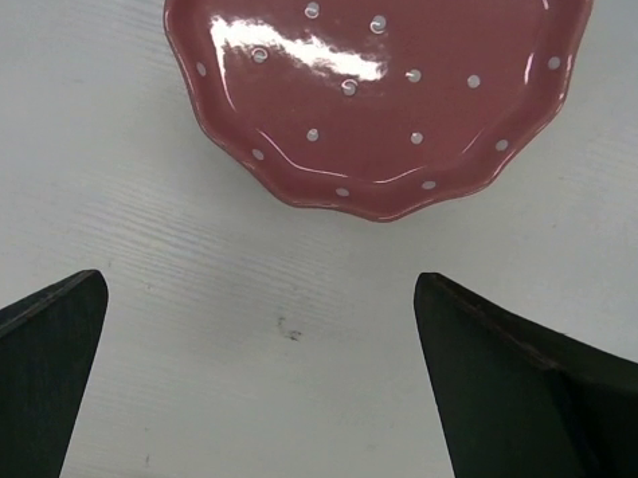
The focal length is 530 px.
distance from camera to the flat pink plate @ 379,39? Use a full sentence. From where the picture was taken, the flat pink plate @ 379,39 is about 9.9in away.
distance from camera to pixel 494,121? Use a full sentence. From where the picture was taken, pixel 494,121 is about 10.5in away.
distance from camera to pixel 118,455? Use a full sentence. From where the picture was taken, pixel 118,455 is about 12.1in away.
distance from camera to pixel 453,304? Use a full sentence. From where the picture was taken, pixel 453,304 is about 4.8in away.
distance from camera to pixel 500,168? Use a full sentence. From where the picture was taken, pixel 500,168 is about 10.2in away.
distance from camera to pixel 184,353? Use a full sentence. From where the picture was taken, pixel 184,353 is about 11.6in away.
